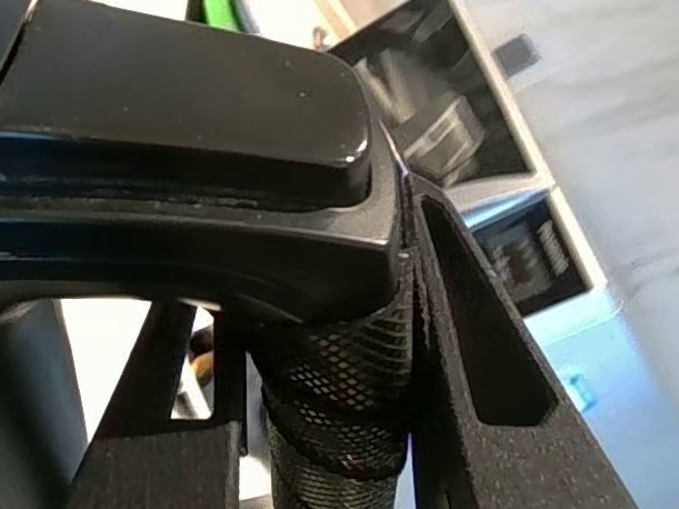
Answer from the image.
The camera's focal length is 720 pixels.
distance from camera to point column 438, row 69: 701 millimetres.
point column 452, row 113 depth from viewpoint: 641 millimetres.
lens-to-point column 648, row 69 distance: 1094 millimetres.
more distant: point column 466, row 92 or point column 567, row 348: Point column 466, row 92.
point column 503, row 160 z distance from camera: 569 millimetres.
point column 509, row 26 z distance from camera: 1348 millimetres.
